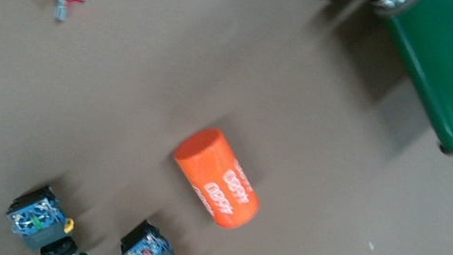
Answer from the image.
- What distance is the orange cylinder @ column 208, row 162 from the camera at? Measure in centimeters.
- 29.7 centimeters
- What is the longest dimension of the orange cylinder @ column 208, row 162? Measure in centimeters.
- 8.9 centimeters
- Grasp planning: width of the orange cylinder @ column 208, row 162? Measure in centimeters.
- 4.4 centimeters
